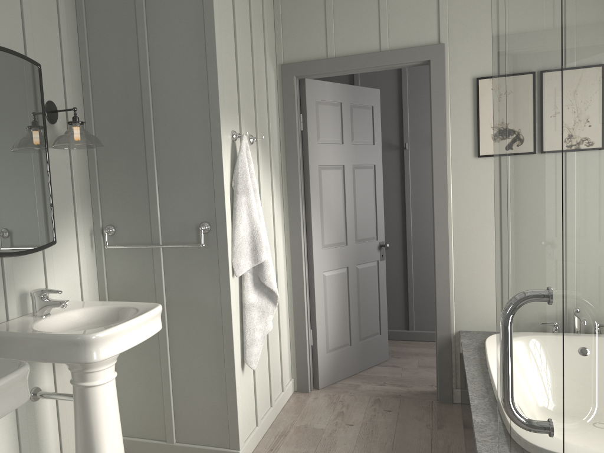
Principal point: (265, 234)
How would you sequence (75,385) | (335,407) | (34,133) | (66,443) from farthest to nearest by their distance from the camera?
(335,407), (66,443), (34,133), (75,385)

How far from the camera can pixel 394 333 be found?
462 cm

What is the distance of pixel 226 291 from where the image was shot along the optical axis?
101 inches

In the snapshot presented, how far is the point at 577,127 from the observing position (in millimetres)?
615

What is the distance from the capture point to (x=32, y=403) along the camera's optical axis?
2.32 meters

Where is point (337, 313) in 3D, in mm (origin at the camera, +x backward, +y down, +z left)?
(-3686, 557, -506)

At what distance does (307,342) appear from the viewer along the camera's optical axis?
3.52 m

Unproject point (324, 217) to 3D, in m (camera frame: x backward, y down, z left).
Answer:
(-3.57, -0.11, -0.41)

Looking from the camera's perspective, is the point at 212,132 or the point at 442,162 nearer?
the point at 212,132

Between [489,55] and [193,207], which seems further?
[489,55]

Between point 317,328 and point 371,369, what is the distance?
2.29ft

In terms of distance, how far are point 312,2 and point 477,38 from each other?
3.37 ft

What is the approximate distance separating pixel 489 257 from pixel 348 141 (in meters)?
1.24

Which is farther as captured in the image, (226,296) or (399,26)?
(399,26)

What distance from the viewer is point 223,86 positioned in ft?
8.38

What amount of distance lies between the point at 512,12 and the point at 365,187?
2.78 meters

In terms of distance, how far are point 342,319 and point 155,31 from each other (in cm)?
227

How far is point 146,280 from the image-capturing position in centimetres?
270

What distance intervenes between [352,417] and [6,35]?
8.84 feet

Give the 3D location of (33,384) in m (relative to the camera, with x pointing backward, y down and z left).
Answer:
(-2.33, 0.67, 1.04)

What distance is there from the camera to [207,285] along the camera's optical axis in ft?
8.51

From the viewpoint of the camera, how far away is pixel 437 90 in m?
3.11

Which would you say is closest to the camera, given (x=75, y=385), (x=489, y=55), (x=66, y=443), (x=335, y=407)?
(x=75, y=385)
